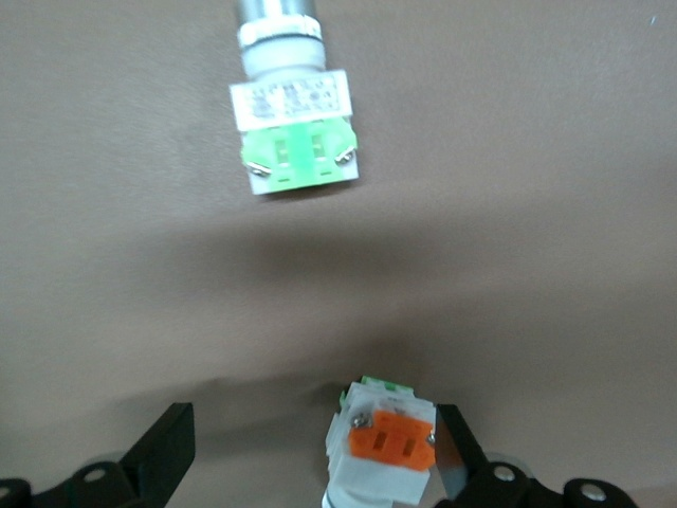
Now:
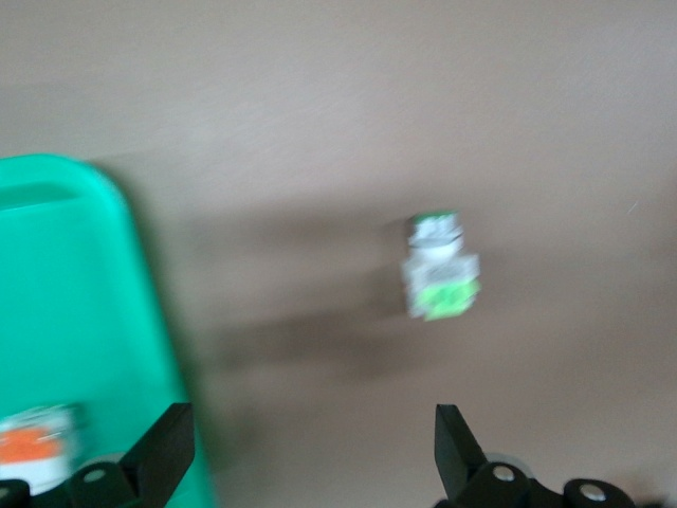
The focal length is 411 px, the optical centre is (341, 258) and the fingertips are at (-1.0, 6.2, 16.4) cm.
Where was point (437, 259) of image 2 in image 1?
[273, 70]
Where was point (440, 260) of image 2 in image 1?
[280, 73]
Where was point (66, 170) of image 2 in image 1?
out of view
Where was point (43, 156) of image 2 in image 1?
out of view
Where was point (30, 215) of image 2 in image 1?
out of view
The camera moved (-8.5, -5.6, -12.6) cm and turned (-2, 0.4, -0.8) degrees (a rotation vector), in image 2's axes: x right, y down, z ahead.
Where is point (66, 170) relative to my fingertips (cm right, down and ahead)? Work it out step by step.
Same point in image 1: out of view, so can't triangulate
Depth ≈ 21.2 cm
Right of the camera ≈ -14.4 cm
Down from the camera ≈ -4.6 cm
From the fingertips = (right, down, depth) − fingertips = (-14.4, -4.6, 21.2) − (-1.0, 6.2, 16.4) = (-13.4, -10.8, 4.8) cm
Between the fingers? no
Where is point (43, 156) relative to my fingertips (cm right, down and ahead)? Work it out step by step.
Same point in image 1: out of view, so can't triangulate
Depth ≈ 21.0 cm
Right of the camera ≈ -15.4 cm
Down from the camera ≈ -5.3 cm
From the fingertips = (right, down, depth) − fingertips = (-15.4, -5.3, 21.0) − (-1.0, 6.2, 16.4) = (-14.4, -11.5, 4.6) cm
Between the fingers? no
